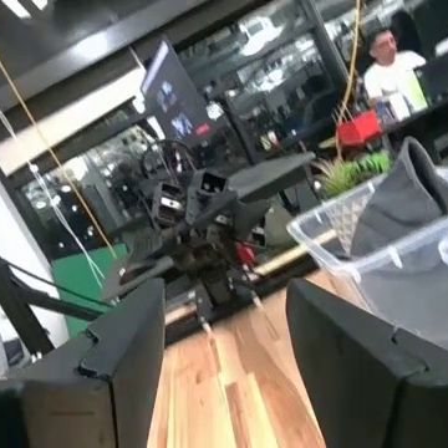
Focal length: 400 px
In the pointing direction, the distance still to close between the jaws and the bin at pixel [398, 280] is 9 in.
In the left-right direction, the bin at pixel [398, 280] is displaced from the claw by 7 in to the right.
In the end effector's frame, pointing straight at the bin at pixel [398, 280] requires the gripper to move down.
